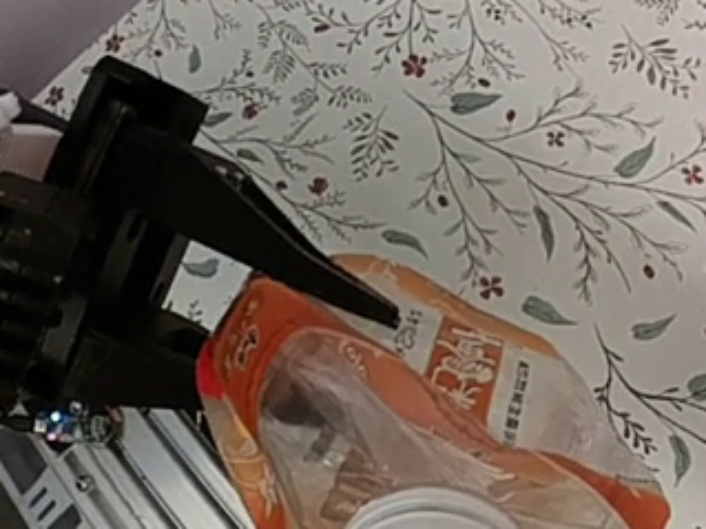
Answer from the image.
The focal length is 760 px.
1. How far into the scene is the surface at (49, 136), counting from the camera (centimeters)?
18.4 cm.
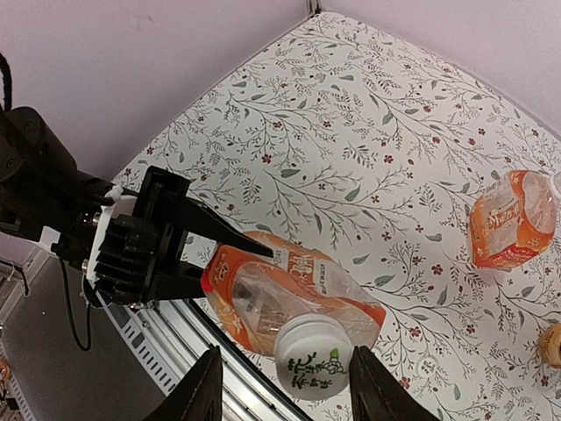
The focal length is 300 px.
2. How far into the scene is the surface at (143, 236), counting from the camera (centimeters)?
11.9 cm.
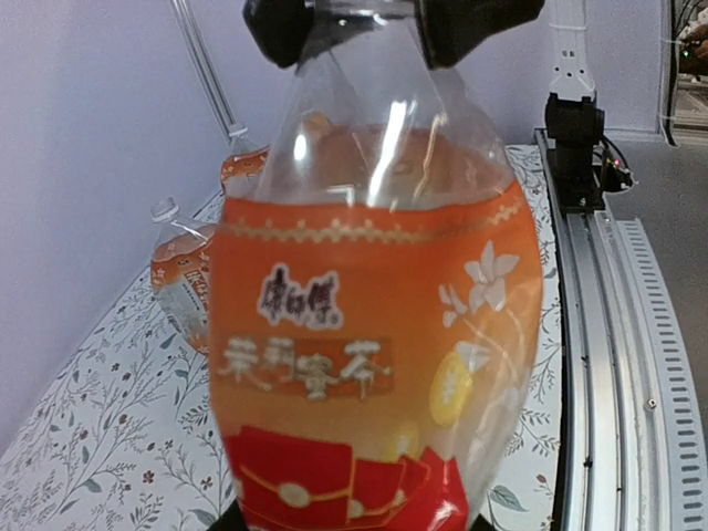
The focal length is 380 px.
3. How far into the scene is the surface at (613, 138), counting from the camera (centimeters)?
59.4 cm.
